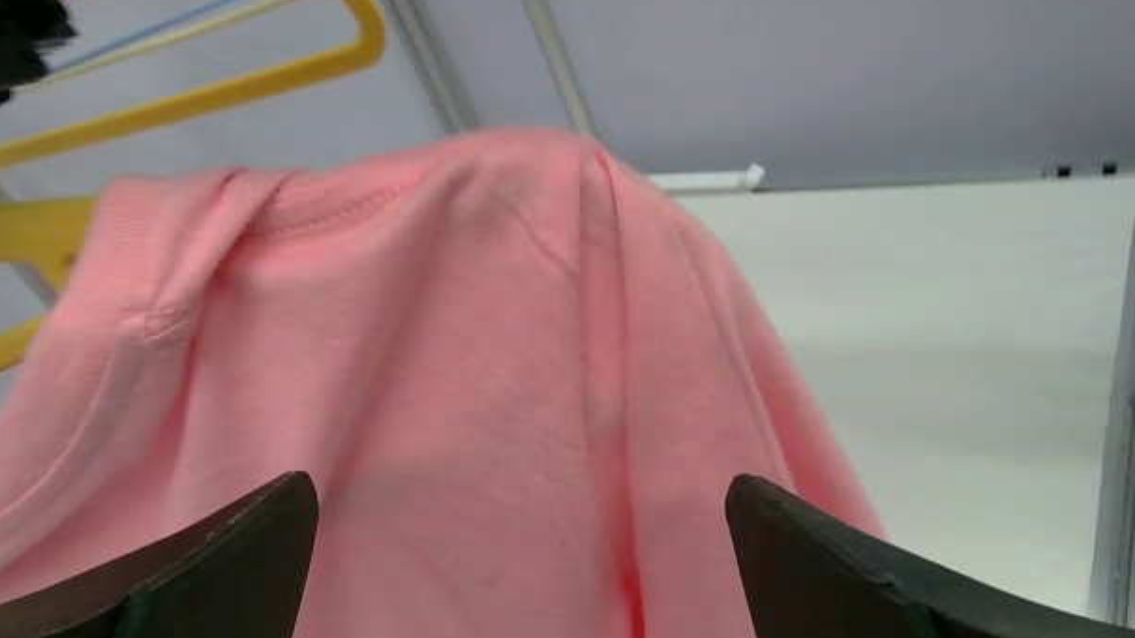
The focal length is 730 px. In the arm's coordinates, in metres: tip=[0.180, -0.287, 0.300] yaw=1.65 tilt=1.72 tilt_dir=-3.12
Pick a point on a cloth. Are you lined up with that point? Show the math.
Cloth: at (449, 432)
Going straight down, the gripper lands: below the image
Offset right in the image ~ -0.018 m
Offset up in the image ~ 0.022 m
Image right, in the arm's axes = (cos(yaw), sin(yaw)) = (cos(1.65), sin(1.65)) = (-0.079, 0.997)
Image up, in the arm's axes = (-sin(yaw), cos(yaw)) = (-0.997, -0.079)
Move = offset right * image right + offset up * image up = -0.018 * (-0.079, 0.997) + 0.022 * (-0.997, -0.079) = (-0.021, -0.020) m
New position = tip + move = (0.180, -0.287) + (-0.021, -0.020) = (0.159, -0.307) m
Distance to move = sqrt((-0.021)**2 + (-0.020)**2) = 0.029 m
Lined up (within 0.02 m)? 0.029 >= 0.02, so no
